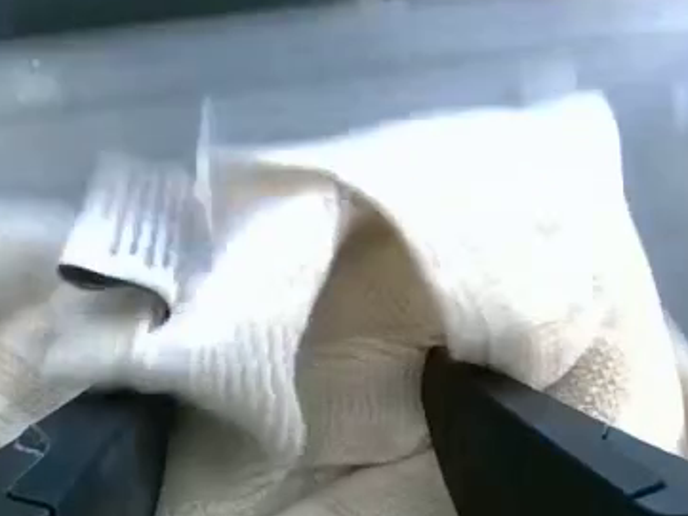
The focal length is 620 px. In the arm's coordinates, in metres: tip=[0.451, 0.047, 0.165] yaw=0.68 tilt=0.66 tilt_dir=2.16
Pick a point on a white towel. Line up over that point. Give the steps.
White towel: pixel (420, 233)
Where the gripper would land: (316, 385)
Offset right in the image ≈ 0.013 m
Offset up in the image ≈ 0.021 m
Image right, in the arm's axes = (cos(yaw), sin(yaw)) = (cos(0.68), sin(0.68)) = (0.778, 0.629)
Image up, in the arm's axes = (-sin(yaw), cos(yaw)) = (-0.629, 0.778)
Move = offset right × image right + offset up × image up = 0.013 × (0.778, 0.629) + 0.021 × (-0.629, 0.778) = (-0.003, 0.025) m
New position = tip + move = (0.451, 0.047) + (-0.003, 0.025) = (0.448, 0.072) m
Distance to move = √((-0.003)² + 0.025²) = 0.025 m
Lined up before moving (within 0.02 m)? 0.025 ≥ 0.02, so no
